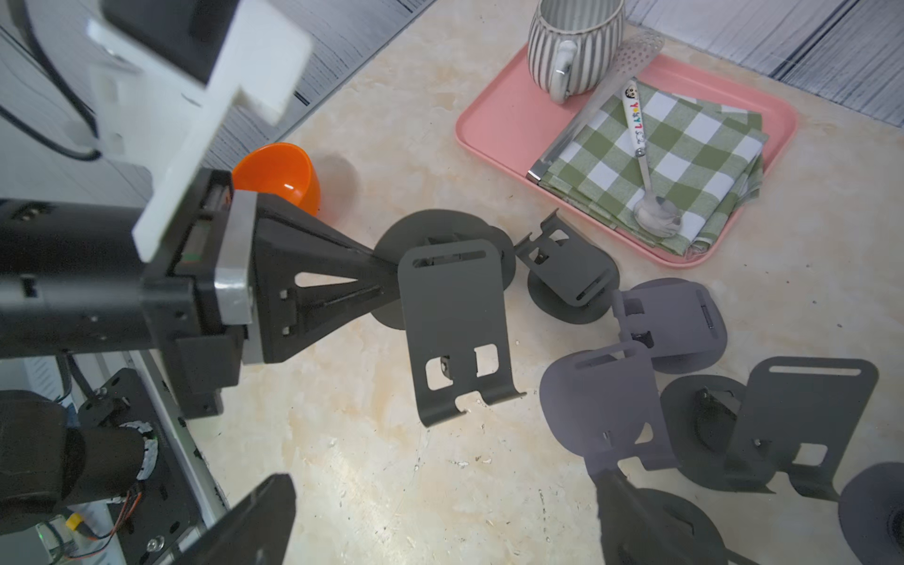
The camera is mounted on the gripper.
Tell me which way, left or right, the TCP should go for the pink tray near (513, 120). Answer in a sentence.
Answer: With respect to the fingers, the pink tray near (513, 120) is located on the right.
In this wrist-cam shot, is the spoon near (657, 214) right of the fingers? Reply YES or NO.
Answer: YES
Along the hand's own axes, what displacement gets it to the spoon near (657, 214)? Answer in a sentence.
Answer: The fingertips will meet the spoon near (657, 214) after a gripper-frame move of 19.6 centimetres to the right, 2.2 centimetres up and 23.8 centimetres forward.
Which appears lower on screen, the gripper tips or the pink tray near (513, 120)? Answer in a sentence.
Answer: The gripper tips are lower in the camera image.
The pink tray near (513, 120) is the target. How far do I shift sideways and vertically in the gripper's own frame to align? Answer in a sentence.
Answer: In the gripper's frame, pointing the fingers straight at the pink tray near (513, 120) calls for a shift of 8.0 centimetres to the right and 9.8 centimetres up.
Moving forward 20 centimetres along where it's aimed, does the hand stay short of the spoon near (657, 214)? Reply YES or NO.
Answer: YES
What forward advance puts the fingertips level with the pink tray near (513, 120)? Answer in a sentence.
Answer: Along the tool axis, the pink tray near (513, 120) sits beyond the tool tip by 38.0 centimetres.
